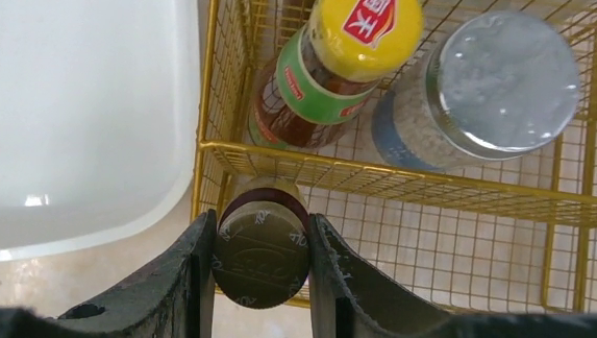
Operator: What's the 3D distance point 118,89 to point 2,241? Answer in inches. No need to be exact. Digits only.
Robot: 5
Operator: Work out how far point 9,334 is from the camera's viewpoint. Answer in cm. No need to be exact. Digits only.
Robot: 3
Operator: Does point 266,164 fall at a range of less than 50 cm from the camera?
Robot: Yep
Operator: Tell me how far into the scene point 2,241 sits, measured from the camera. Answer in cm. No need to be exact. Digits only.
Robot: 28
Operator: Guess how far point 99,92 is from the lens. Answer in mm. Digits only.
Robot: 350
